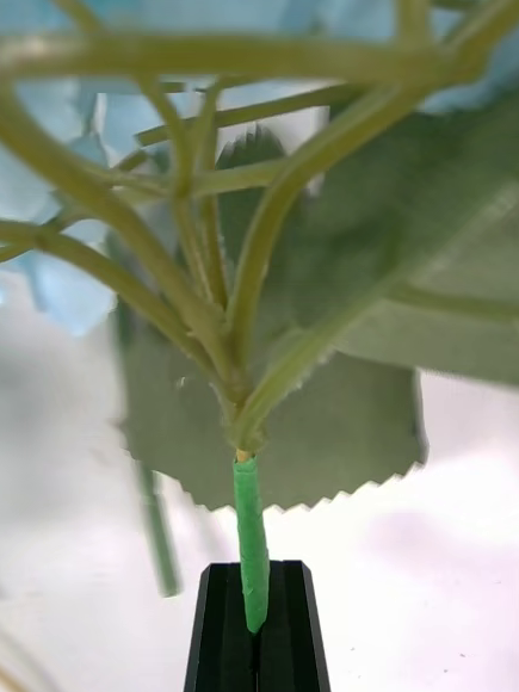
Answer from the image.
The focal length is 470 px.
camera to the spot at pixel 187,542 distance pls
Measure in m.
0.161 m

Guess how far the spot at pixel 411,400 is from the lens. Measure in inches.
5.5 in

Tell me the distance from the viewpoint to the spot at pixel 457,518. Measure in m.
0.146 m

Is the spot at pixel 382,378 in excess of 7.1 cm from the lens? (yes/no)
yes

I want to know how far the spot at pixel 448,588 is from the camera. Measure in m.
0.153 m

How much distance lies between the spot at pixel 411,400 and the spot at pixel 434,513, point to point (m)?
0.038 m

